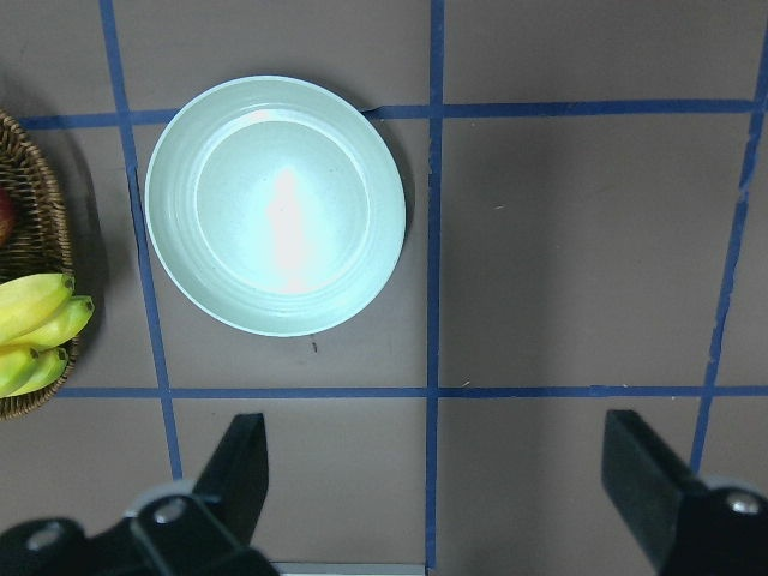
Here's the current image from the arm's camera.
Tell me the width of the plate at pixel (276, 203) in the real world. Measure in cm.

~19.4 centimeters

